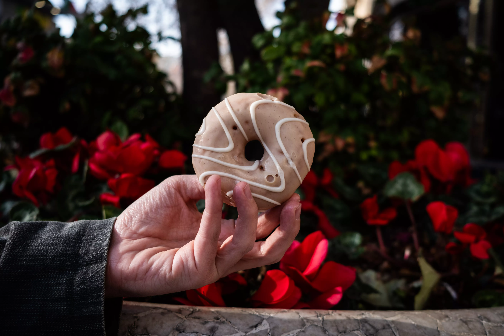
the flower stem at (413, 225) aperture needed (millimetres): 5
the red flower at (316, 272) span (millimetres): 63
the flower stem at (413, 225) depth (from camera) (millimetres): 529
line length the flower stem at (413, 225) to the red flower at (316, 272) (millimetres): 174
